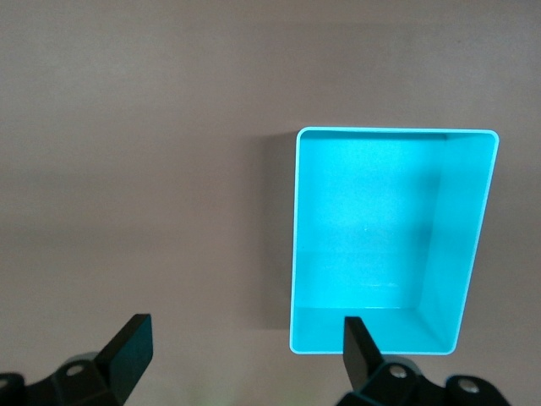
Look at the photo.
### Exercise: find the lateral displacement from the fingertips to the rectangular turquoise plastic bin at (391, 199).
Best guess: 19.8 cm to the right.

### How much more must the gripper move forward for its fingers to be level with the rectangular turquoise plastic bin at (391, 199)?
Close to 34.3 cm.

